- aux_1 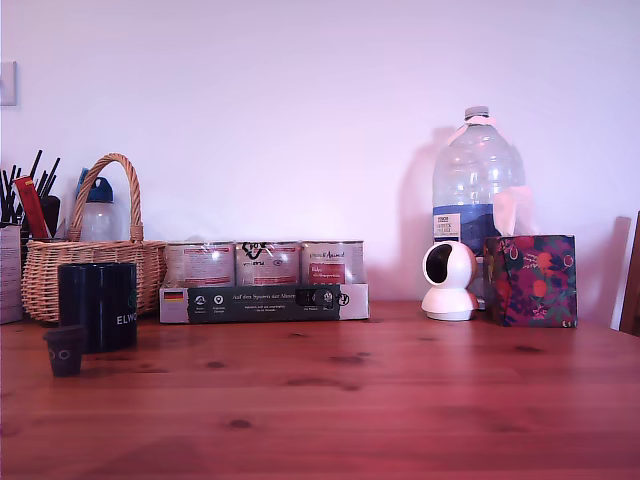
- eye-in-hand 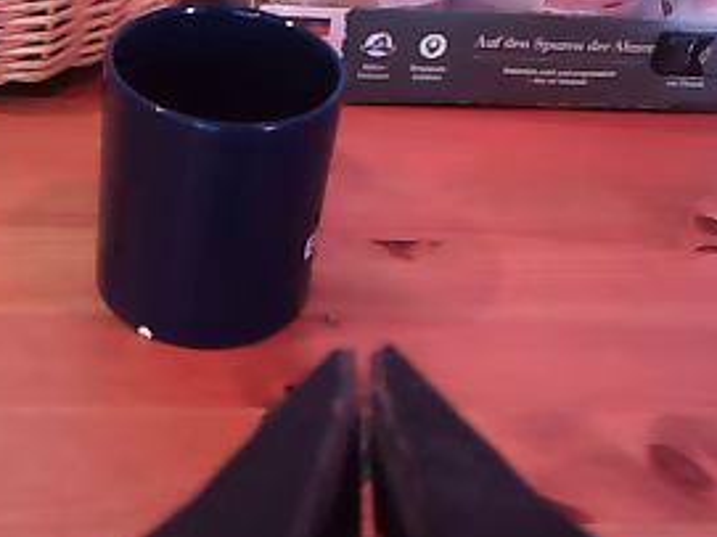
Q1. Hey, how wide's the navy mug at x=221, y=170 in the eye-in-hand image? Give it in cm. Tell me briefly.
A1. 7.6 cm

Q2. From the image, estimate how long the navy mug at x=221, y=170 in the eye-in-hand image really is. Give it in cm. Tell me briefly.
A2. About 12.3 cm.

